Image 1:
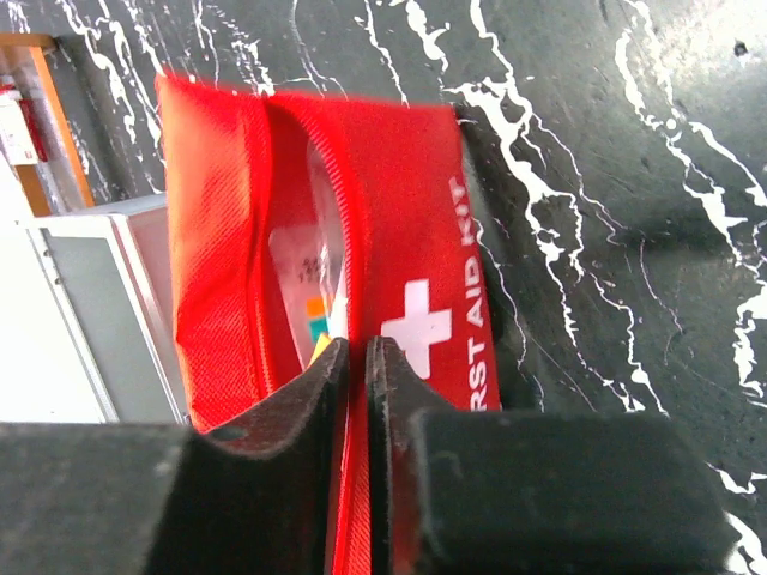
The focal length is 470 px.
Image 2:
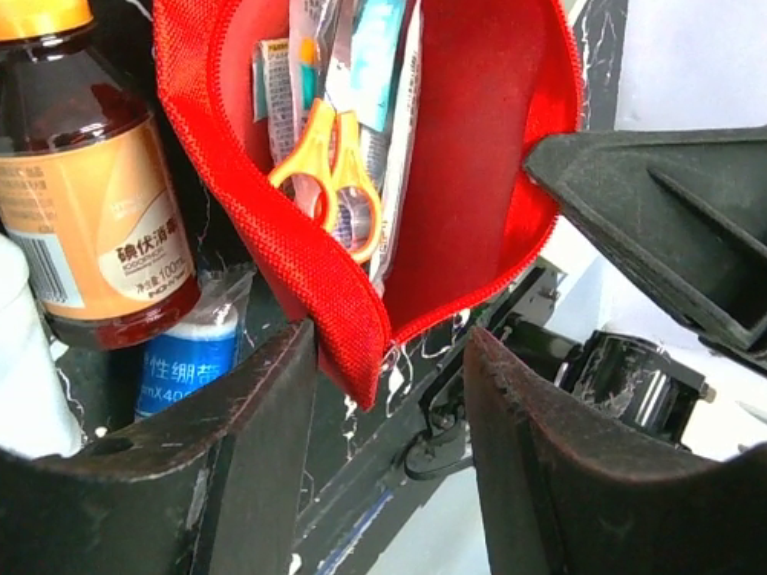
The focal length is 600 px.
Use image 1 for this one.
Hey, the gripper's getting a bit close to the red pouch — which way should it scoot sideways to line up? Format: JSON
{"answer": "left"}
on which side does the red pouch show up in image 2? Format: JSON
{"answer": "right"}
